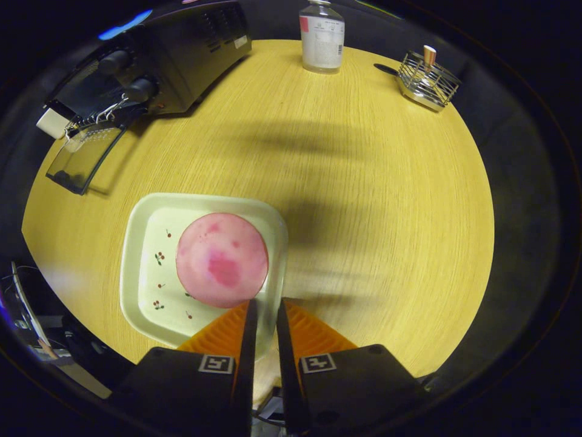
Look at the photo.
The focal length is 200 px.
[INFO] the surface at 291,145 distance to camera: 178 mm
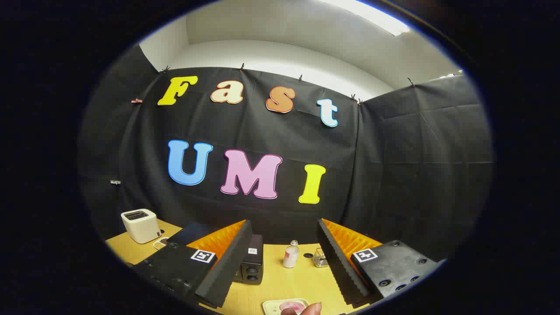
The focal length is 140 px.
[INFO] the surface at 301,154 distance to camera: 917 mm
